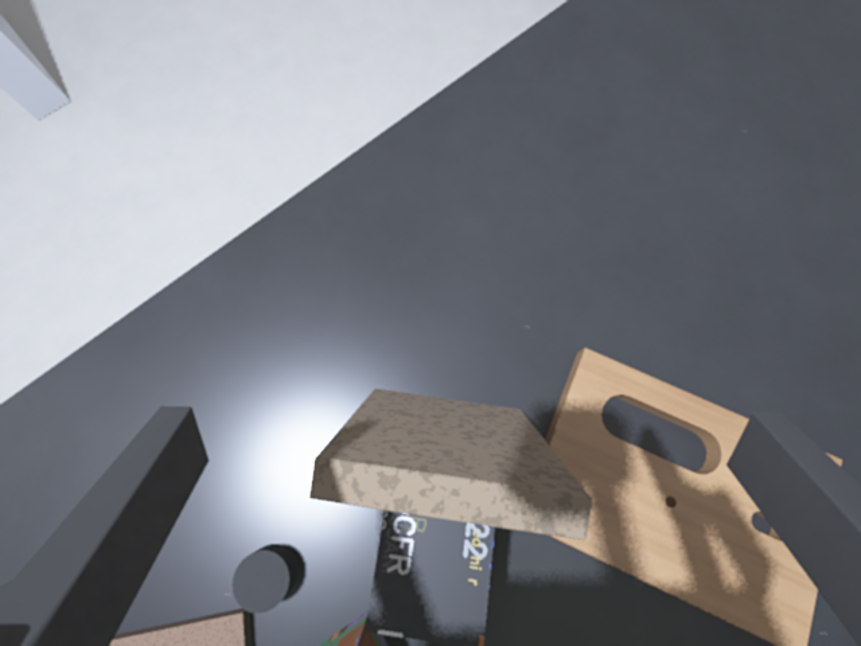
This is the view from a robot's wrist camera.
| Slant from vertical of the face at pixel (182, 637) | 90° |
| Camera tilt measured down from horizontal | 74° |
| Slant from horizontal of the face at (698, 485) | 0° |
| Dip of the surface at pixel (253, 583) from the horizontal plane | 0° |
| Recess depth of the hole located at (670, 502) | 1.0 cm |
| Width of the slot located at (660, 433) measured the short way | 2.3 cm |
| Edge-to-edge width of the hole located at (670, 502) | 0.6 cm |
